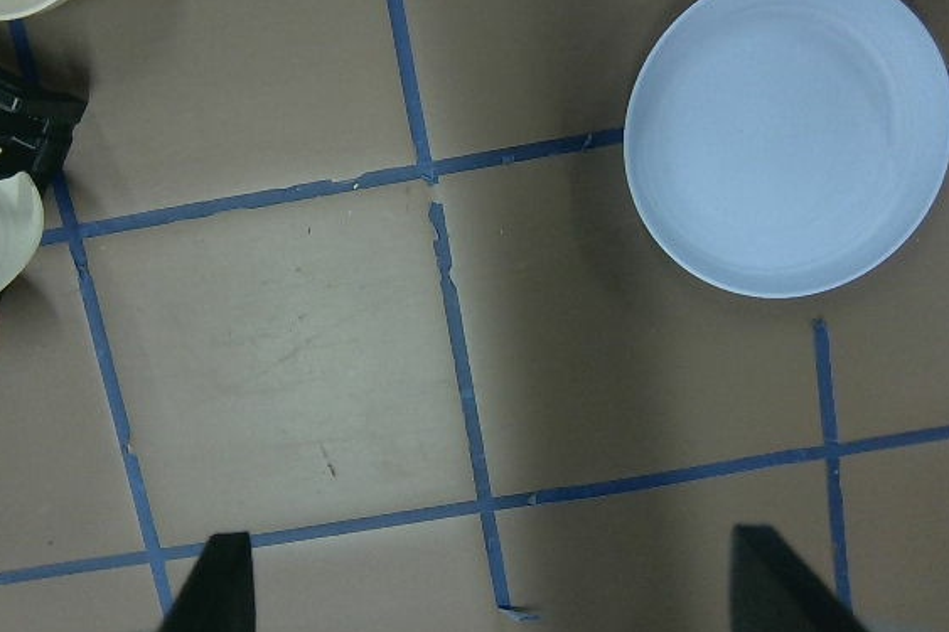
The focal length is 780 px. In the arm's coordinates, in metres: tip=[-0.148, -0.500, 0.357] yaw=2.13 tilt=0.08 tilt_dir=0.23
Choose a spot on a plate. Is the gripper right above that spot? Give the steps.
Plate: at (793, 113)
Where the gripper would land: (457, 255)
Error right in the picture ≈ 0.212 m
Error up in the picture ≈ 0.089 m
Picture right, in the arm's axes = (cos(yaw), sin(yaw)) = (cos(2.13), sin(2.13)) = (-0.531, 0.848)
Picture up, in the arm's axes = (-sin(yaw), cos(yaw)) = (-0.848, -0.531)
Move = error right * picture right + error up * picture up = 0.212 * (-0.531, 0.848) + 0.089 * (-0.848, -0.531) = (-0.188, 0.133) m
Goal = tip + move = (-0.148, -0.500) + (-0.188, 0.133) = (-0.336, -0.367) m
Length of the move = sqrt((-0.188)^2 + 0.133^2) = 0.230 m
Lined up (within 0.02 m)? 0.230 >= 0.02, so no
